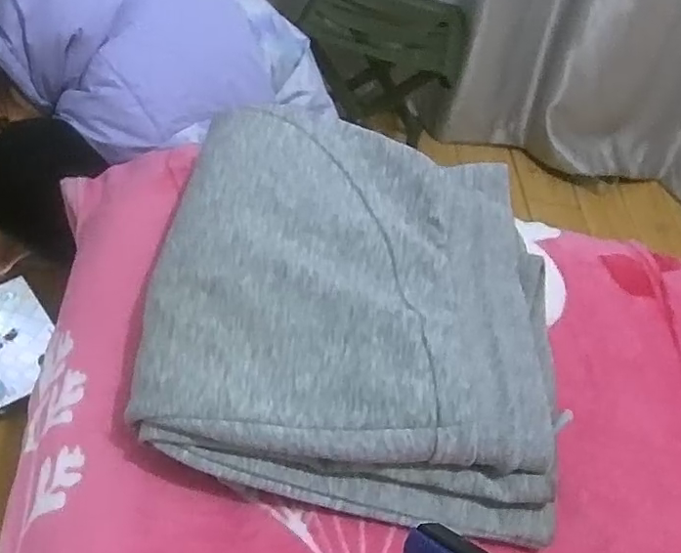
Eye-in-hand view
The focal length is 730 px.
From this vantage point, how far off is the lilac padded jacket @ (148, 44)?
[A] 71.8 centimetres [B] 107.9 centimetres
[A]
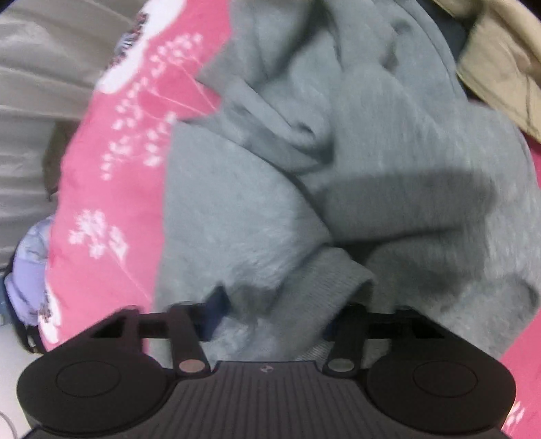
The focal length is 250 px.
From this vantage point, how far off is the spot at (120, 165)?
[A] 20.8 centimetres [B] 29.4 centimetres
[B]
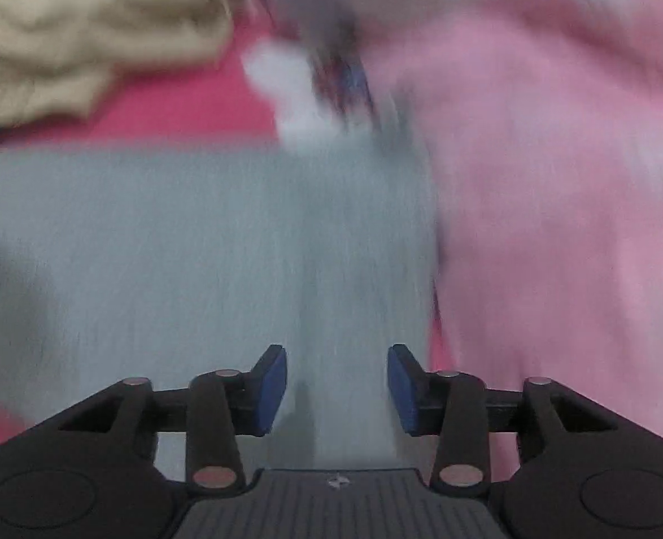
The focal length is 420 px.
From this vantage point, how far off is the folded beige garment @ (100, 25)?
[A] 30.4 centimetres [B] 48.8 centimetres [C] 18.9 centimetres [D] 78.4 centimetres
[A]
